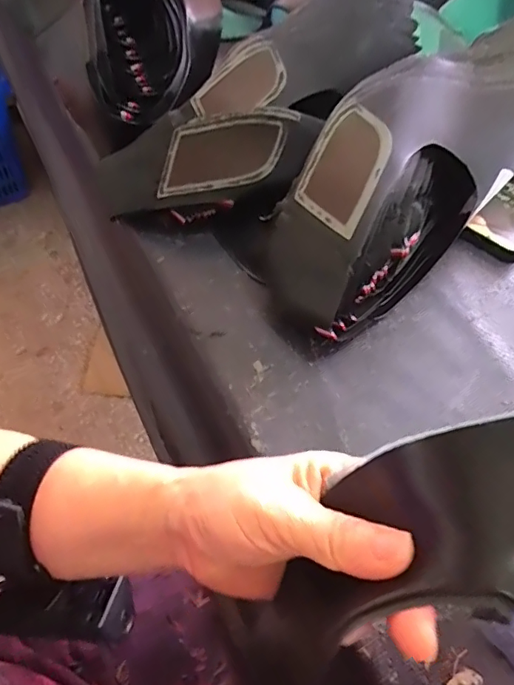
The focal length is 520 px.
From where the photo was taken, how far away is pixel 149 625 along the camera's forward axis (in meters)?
0.331

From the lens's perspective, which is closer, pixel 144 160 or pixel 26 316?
pixel 144 160

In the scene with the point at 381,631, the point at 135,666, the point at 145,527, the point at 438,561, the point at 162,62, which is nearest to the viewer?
the point at 438,561

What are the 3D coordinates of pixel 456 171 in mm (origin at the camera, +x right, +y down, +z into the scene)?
(152, -130, 411)

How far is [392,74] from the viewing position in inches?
15.54

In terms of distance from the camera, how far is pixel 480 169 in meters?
0.395

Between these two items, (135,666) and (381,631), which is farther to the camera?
(135,666)

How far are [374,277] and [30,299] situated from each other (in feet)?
4.081

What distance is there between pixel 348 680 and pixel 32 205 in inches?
61.27

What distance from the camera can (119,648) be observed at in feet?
1.045

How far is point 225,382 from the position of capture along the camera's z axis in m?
0.337

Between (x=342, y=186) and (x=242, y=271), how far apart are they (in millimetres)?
97

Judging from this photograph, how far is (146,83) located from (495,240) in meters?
0.326

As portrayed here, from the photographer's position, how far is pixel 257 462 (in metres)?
0.216

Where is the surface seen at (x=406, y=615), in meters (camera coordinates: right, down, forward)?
(0.048, 0.089, 0.165)

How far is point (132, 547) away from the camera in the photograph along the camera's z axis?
0.734 ft

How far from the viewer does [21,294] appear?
1402 millimetres

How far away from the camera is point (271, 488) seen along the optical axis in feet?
0.672

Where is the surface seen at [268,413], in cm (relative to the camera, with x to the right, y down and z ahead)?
(0.7, 4.5, 32.5)

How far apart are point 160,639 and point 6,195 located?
62.75 inches

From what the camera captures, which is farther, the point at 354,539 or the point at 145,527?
the point at 145,527

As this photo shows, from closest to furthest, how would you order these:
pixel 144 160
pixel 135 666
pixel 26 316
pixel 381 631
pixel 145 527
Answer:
pixel 145 527 → pixel 381 631 → pixel 135 666 → pixel 144 160 → pixel 26 316

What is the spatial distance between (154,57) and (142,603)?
463mm
